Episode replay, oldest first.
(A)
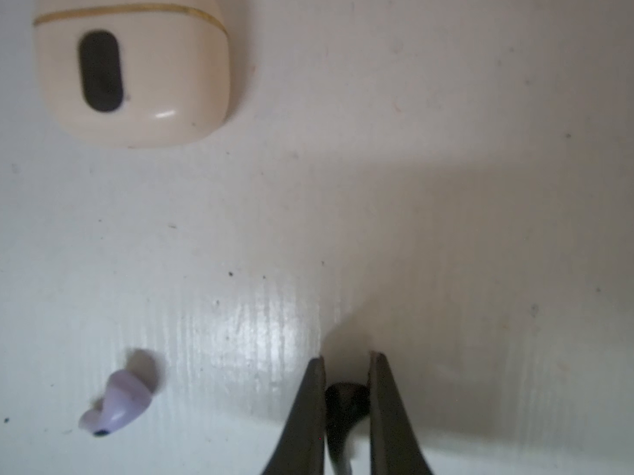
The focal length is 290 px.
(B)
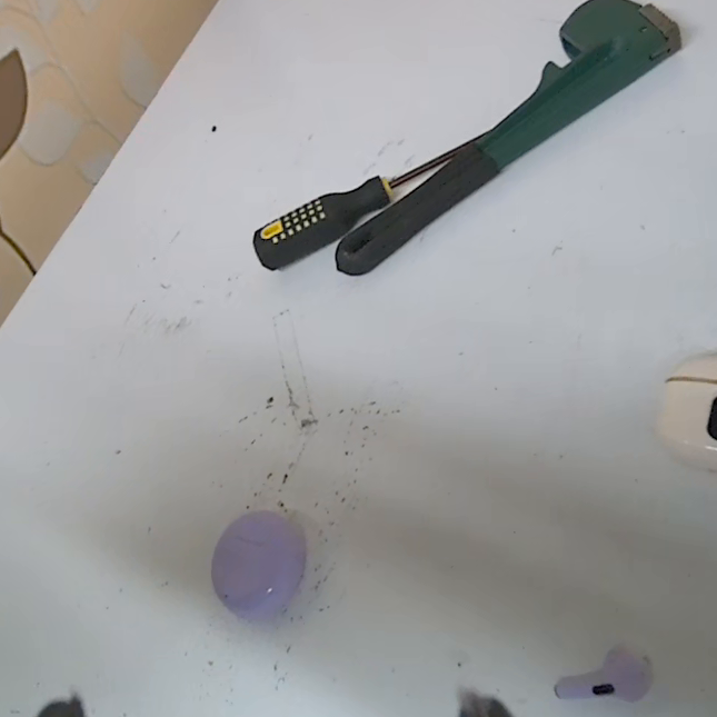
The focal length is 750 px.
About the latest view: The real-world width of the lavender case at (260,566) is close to 4.7 cm.
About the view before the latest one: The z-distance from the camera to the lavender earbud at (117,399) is 9.6 cm.
